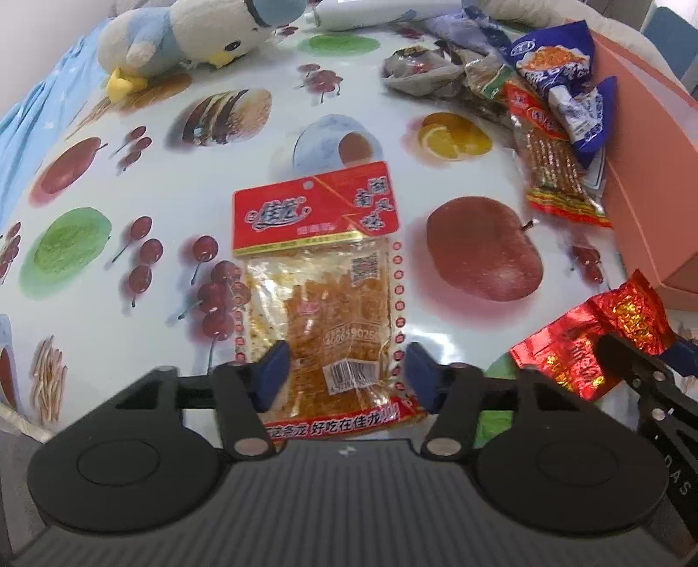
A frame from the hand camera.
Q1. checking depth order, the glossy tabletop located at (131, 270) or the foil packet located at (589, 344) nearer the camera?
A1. foil packet

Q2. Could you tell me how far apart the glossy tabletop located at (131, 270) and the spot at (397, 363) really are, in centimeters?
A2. 17.3

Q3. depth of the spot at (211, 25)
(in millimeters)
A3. 250

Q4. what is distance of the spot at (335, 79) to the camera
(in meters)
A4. 0.299

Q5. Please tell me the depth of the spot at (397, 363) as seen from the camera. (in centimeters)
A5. 14.9

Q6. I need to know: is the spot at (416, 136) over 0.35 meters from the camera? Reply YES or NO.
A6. NO

